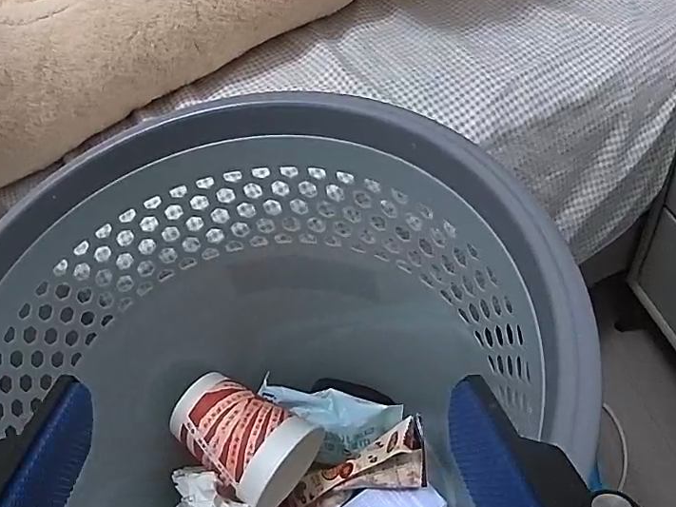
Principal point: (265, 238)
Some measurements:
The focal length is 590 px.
> Roughly where is the red-and-white paper cup relative to the camera, in inches? Use x right, y down, z forward for the axes and give x, y, z.
(-0.4, 4.4, 13.0)
